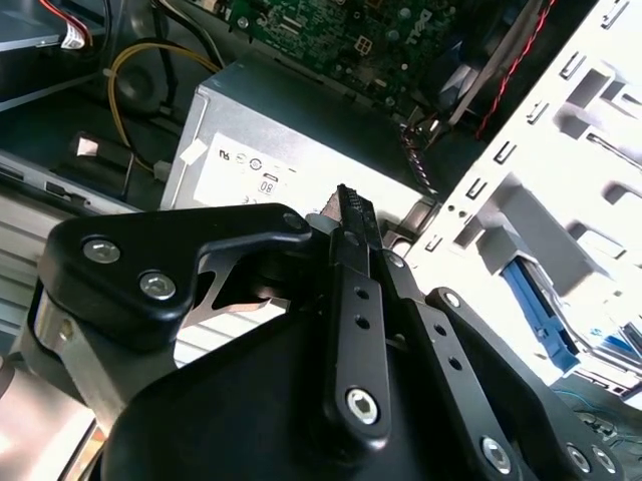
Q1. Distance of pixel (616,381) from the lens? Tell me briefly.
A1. About 296 mm.

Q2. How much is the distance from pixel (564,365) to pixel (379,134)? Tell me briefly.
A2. roughly 211 mm

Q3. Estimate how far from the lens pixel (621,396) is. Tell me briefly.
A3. About 305 mm from the camera.

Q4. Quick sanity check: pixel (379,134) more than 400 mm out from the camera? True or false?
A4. false

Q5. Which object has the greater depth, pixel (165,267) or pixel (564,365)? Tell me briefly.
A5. I think pixel (564,365).

